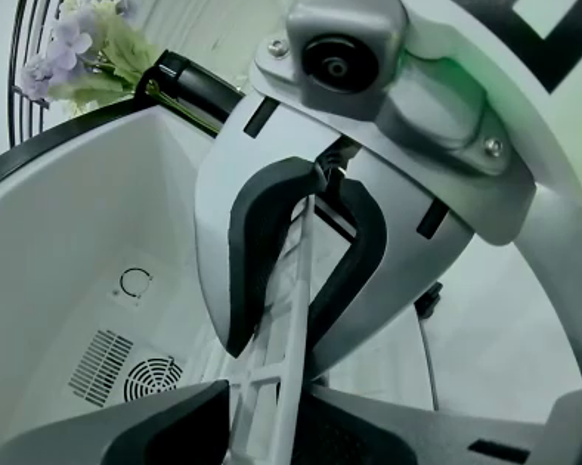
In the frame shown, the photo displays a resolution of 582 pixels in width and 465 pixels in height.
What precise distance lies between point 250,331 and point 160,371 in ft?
0.69

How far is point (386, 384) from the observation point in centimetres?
25.3

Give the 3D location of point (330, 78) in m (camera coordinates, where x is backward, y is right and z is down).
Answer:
(-0.078, 0.015, -0.057)

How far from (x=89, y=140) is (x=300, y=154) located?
0.14m

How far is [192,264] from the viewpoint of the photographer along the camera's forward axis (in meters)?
0.31

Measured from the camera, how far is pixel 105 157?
0.14 metres

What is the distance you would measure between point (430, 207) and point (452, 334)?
300 mm

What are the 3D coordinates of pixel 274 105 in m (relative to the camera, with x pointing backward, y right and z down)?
(-0.096, -0.006, -0.056)

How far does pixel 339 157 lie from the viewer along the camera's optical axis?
10.2 centimetres

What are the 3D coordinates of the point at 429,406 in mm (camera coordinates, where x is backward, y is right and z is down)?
(-200, 176, 197)

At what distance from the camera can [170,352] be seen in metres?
0.23

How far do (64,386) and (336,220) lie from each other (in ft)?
1.21

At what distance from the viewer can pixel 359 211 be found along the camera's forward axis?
0.10 m

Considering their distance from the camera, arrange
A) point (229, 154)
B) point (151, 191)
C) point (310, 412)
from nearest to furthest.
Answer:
point (310, 412) < point (229, 154) < point (151, 191)

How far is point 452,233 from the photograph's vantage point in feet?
0.28

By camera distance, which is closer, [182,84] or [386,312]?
[386,312]

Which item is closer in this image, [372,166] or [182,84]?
[372,166]

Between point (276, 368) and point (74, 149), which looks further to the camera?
point (74, 149)

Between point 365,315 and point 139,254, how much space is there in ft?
1.06

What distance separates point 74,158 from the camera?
0.11 m

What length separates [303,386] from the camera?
0.07m

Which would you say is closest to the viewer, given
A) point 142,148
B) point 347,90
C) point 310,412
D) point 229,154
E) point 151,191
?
point 310,412

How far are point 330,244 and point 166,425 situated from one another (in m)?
0.25
